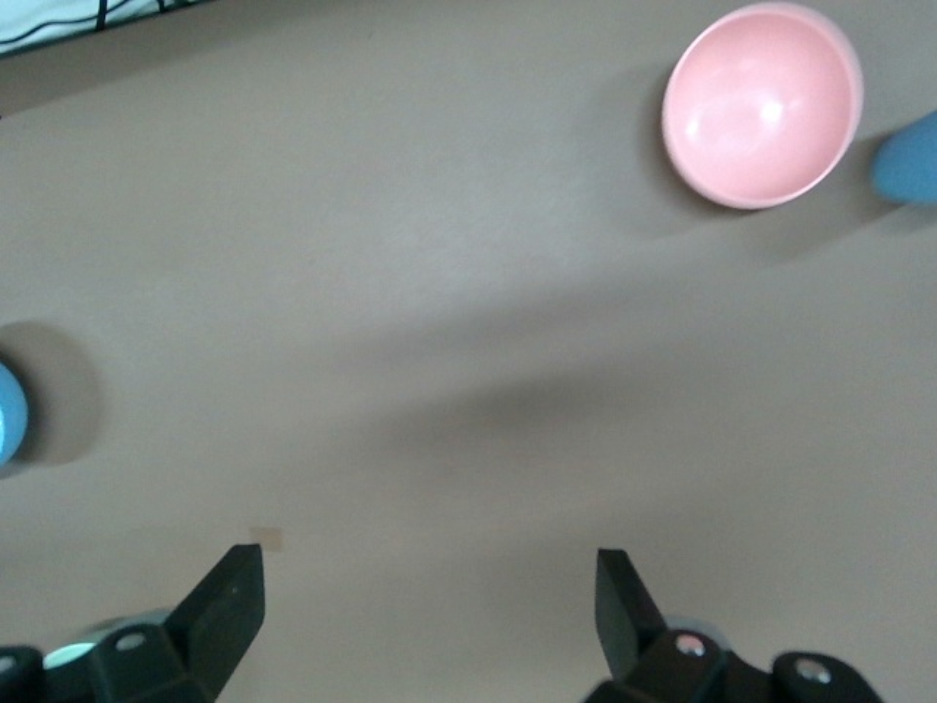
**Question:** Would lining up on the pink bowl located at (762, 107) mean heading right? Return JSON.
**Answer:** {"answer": true}

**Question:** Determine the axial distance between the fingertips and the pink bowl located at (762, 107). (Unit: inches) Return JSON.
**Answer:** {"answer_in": 11.7}

